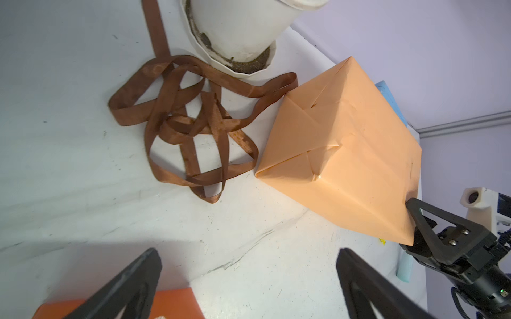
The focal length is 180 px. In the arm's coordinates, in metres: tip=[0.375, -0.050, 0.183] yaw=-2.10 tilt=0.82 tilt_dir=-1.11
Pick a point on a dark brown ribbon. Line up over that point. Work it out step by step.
Dark brown ribbon: pixel (176, 127)
Where the gripper would land: (187, 220)
Offset right in the image ≈ -0.023 m
Offset up in the image ≈ 0.112 m
Image right, in the arm's axes = (cos(yaw), sin(yaw)) = (cos(-2.10), sin(-2.10)) = (-0.505, -0.863)
Image up, in the arm's axes = (-sin(yaw), cos(yaw)) = (0.863, -0.505)
Move = offset right * image right + offset up * image up = -0.023 * (-0.505, -0.863) + 0.112 * (0.863, -0.505) = (0.108, -0.037) m
Target = tip + move = (0.375, -0.050) + (0.108, -0.037) = (0.483, -0.087) m
Length of the move = sqrt(0.108^2 + (-0.037)^2) = 0.114 m
Lined up to begin with (within 0.02 m)? 0.114 >= 0.02, so no
